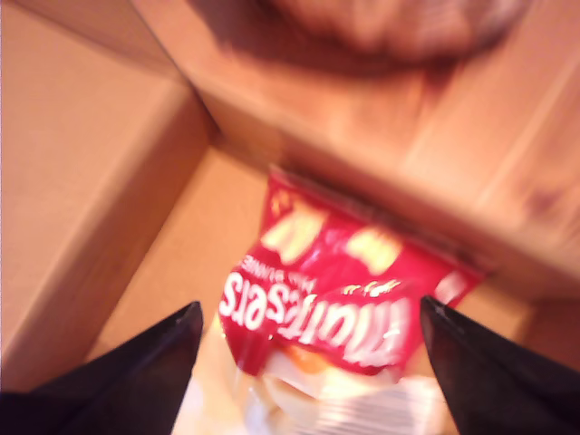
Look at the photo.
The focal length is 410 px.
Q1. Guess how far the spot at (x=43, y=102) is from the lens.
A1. 8.0 inches

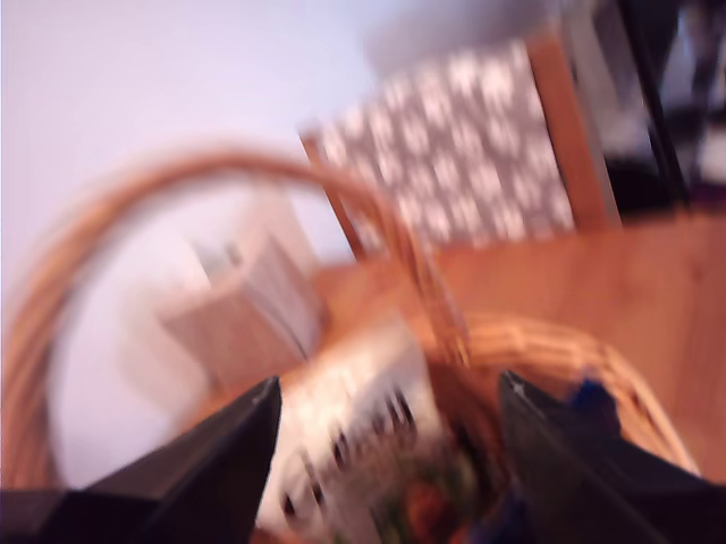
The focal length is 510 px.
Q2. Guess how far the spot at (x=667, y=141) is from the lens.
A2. 38.2 inches

